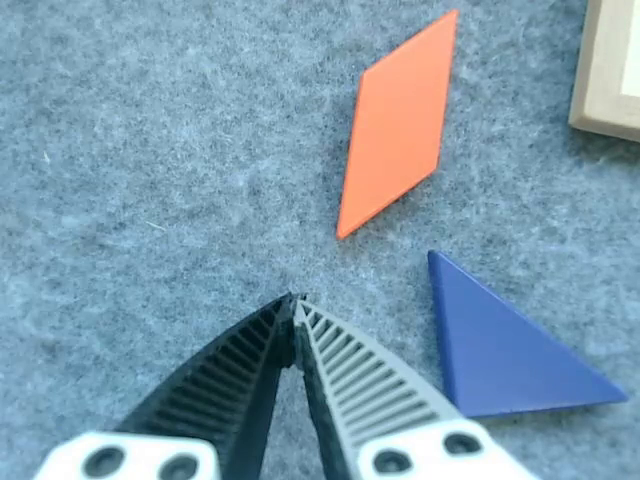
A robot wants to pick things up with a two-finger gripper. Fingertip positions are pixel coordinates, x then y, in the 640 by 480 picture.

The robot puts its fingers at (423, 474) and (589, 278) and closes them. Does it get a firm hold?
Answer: Yes

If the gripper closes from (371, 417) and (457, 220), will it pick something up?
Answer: No

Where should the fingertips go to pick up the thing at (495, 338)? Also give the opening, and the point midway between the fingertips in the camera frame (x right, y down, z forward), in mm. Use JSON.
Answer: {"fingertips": [[433, 437], [548, 287]], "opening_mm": 53, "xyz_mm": [48, 34, 127]}

